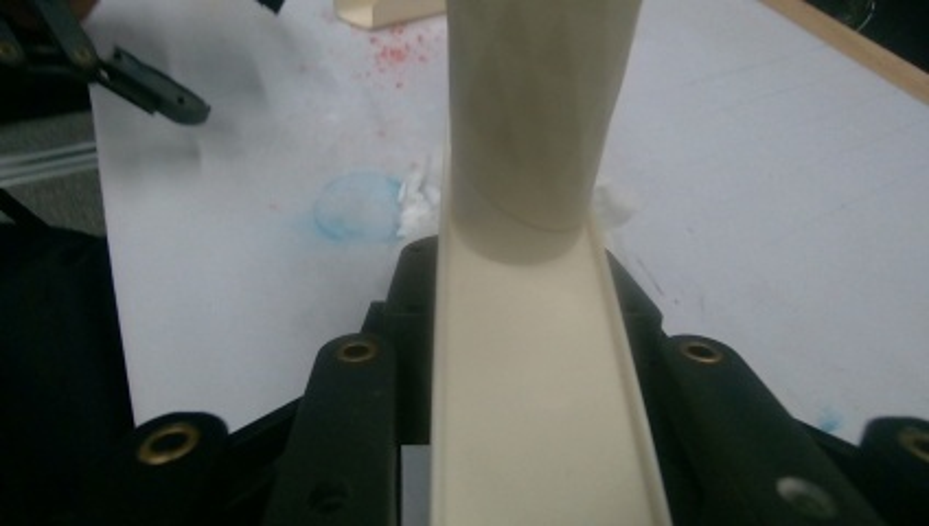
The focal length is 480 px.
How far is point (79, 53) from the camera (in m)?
0.189
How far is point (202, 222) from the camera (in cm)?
21.0
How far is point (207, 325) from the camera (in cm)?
18.2
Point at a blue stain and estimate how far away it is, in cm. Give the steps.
Position in the image: (356, 209)
Edges: (314, 207), (399, 207)
Size in pixels = 399 - 314 = 85 px
True size ≈ 3.9 cm
Distance from the camera = focal length · true size / size in pixels = 480 · 3.9 / 85 = 22.0 cm
